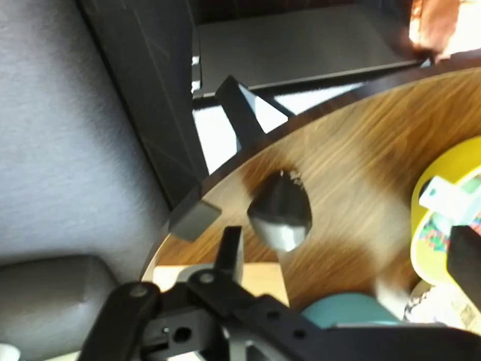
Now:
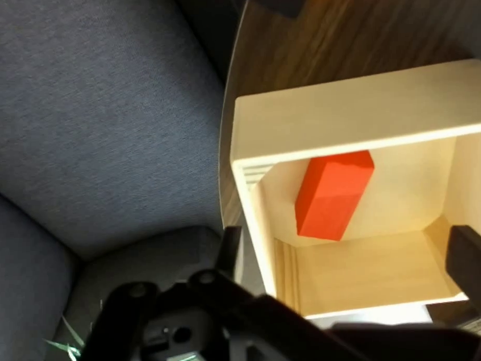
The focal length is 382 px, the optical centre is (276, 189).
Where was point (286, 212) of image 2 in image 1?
hidden
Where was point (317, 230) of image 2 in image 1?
hidden
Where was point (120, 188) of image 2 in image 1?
[13, 215]
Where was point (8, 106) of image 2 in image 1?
out of view
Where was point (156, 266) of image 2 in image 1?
[37, 291]
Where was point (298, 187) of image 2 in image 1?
hidden
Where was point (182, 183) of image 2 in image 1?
[78, 218]
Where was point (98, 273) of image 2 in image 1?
out of view
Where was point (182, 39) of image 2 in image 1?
[104, 101]
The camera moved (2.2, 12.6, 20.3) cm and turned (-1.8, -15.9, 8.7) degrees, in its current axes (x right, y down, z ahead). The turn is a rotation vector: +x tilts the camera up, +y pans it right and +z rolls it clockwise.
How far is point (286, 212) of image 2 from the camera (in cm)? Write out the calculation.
Same point in image 1: hidden, so can't triangulate
Estimated depth ≈ 26.5 cm
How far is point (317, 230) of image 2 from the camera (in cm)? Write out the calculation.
Same point in image 1: hidden, so can't triangulate
Estimated depth ≈ 23.6 cm
